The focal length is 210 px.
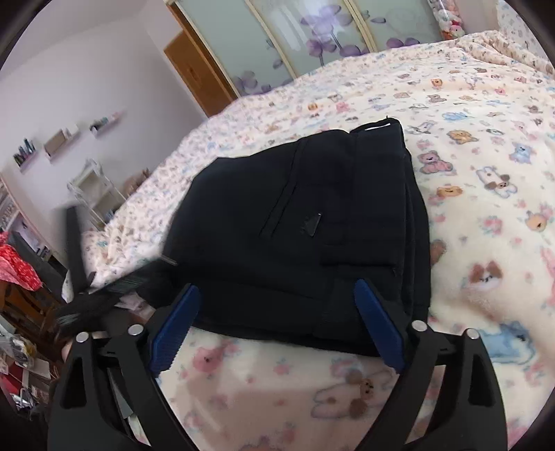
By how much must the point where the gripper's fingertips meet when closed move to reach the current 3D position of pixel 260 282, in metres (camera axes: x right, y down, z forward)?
(-0.012, 0.001, 0.008)

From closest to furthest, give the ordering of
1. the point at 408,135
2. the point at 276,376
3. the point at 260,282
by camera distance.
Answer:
the point at 276,376 < the point at 260,282 < the point at 408,135

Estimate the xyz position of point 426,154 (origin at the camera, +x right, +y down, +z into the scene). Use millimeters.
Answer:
(151, -72, 169)

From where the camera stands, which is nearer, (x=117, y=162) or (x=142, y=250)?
(x=142, y=250)

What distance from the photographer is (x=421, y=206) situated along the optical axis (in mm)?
125

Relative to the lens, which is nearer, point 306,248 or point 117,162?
point 306,248

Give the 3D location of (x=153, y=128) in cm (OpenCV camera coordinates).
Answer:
(-166.9, -130.9, 231.2)

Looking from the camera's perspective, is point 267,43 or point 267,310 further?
point 267,43

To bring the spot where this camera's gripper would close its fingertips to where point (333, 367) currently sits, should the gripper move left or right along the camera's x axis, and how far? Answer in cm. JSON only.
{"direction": "right", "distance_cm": 2.9}

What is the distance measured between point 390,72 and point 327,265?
66.2 centimetres

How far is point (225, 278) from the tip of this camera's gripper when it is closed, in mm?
47

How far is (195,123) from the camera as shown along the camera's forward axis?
2.937m

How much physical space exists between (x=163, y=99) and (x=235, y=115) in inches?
98.84

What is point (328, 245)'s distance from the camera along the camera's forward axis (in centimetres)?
13.1

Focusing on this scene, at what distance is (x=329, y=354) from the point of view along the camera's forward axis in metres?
0.102

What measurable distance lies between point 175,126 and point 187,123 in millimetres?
250

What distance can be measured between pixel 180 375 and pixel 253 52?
2.471 metres

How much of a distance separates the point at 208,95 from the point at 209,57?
3.286 feet

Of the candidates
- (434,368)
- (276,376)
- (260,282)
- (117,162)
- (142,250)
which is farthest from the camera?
(117,162)

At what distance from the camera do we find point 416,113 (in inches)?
8.88

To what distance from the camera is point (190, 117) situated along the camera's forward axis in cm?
285.0

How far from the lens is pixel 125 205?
2.220ft

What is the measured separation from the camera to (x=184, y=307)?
0.287ft

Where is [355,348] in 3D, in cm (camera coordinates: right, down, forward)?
(4.1, 6.4, 9.3)

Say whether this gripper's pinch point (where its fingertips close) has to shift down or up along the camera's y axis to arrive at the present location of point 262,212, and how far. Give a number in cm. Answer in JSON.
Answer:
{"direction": "up", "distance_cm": 4.7}

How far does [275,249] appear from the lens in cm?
15.2

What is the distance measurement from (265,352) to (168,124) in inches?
127.54
